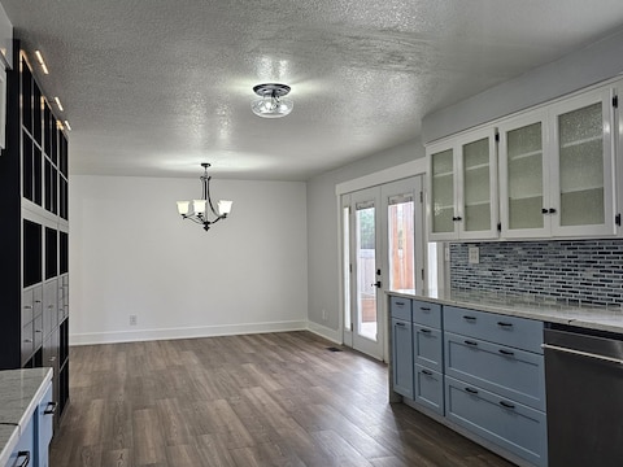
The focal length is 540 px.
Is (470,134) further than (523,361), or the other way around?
(470,134)

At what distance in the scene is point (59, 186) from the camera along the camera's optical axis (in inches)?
154

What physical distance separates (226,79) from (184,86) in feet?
0.96

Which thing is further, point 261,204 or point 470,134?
point 261,204

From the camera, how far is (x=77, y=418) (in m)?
3.87

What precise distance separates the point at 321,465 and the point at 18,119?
2.35m

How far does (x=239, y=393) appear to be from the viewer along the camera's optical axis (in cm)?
450

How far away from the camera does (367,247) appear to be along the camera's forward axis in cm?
607

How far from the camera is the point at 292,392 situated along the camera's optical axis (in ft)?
14.8

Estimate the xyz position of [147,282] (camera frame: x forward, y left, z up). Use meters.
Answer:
(7.14, 2.17, -0.64)

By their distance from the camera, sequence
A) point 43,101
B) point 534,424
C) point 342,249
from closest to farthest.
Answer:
point 534,424
point 43,101
point 342,249

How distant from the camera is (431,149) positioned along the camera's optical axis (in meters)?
4.09

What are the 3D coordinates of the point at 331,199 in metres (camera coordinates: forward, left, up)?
(6.98, -0.26, 0.44)

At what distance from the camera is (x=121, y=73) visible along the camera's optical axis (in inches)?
120

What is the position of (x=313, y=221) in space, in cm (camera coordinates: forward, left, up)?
(765, -3, 17)

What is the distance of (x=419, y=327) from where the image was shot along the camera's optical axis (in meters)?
3.71

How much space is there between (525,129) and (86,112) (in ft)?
9.69

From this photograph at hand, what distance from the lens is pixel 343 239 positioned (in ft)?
21.6

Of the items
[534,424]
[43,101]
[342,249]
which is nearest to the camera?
[534,424]

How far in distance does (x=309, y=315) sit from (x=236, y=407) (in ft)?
12.2

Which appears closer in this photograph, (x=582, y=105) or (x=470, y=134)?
(x=582, y=105)

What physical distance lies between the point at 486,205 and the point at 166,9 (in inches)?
88.5

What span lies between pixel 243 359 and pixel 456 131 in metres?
3.40
